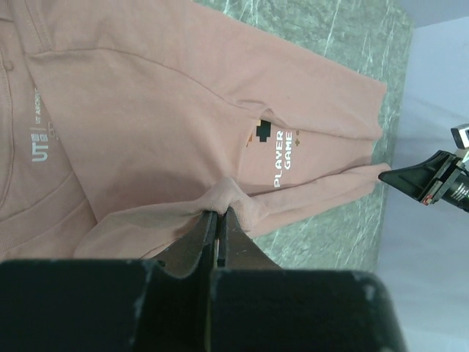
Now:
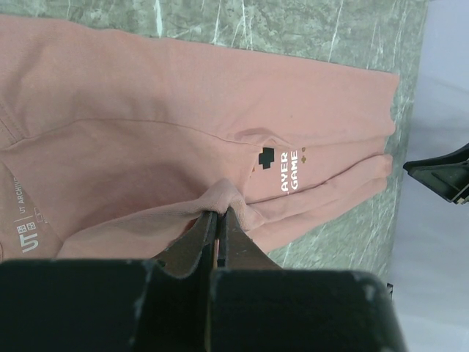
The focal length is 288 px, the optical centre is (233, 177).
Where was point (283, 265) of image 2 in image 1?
[272, 244]
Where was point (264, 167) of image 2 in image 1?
[261, 140]
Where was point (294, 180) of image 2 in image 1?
[288, 161]
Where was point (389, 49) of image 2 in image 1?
[378, 60]
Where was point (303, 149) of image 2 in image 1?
[297, 132]
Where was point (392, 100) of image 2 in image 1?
[380, 107]
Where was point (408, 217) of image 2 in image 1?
[393, 226]
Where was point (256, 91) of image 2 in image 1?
[259, 65]
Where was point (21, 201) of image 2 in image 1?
[38, 111]
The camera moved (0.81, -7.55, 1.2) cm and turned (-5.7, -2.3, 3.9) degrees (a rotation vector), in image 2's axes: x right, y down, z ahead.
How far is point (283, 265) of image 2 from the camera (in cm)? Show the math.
In image 1: (272, 244)
Lens distortion: small
Without the rotation = (272, 244) rotated by (5.7, 2.3, -3.9) degrees = (287, 212)
Shift in y = 212 - 265 = -53 px
Pixels from centre = 212 - 177 = 35 px
Depth = (focal length × move down - pixels from centre × move ahead) / shift = (288 × (-7.55) - 35 × 1.2) / (-53) = (-2174.4 - 42) / (-53) = -2216.4 / (-53) = 41.8 cm
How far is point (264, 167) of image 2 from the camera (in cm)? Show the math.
In image 1: (261, 140)
Lens distortion: small
Without the rotation = (261, 140) rotated by (5.7, 2.3, -3.9) degrees = (270, 108)
Shift in y = 108 - 167 = -59 px
Pixels from centre = 108 - 177 = -69 px
Depth = (focal length × move down - pixels from centre × move ahead) / shift = (288 × (-7.55) - (-69) × 1.2) / (-59) = (-2174.4 - (-82.8)) / (-59) = -2091.6 / (-59) = 35.5 cm
